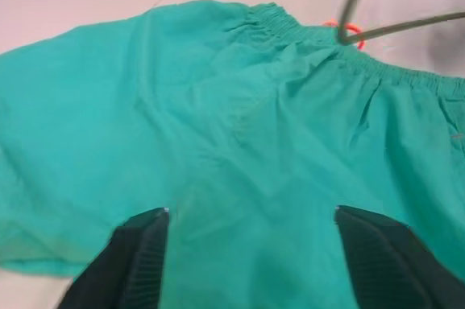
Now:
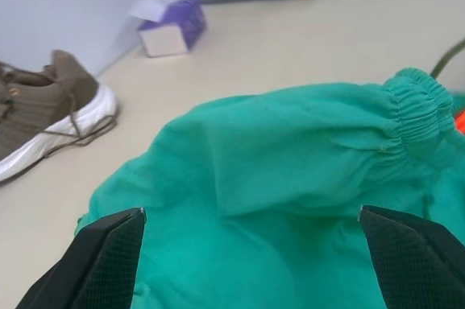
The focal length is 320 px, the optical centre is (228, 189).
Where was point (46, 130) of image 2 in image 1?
out of view
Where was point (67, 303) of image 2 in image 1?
on the gripper
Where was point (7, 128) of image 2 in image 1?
out of view
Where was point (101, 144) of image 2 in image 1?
out of view
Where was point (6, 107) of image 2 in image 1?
out of view
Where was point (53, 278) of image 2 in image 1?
on the gripper
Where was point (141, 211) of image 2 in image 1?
on the gripper
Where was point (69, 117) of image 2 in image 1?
out of view
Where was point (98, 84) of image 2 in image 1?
out of view
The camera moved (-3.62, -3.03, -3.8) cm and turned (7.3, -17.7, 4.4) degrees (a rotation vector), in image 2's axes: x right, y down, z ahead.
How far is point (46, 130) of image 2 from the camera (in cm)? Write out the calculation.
Same point in image 1: out of view, so can't triangulate
Estimated depth ~ 43.2 cm
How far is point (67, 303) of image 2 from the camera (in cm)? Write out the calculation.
Same point in image 1: it moves with the camera, so can't triangulate
Estimated depth ~ 5.8 cm
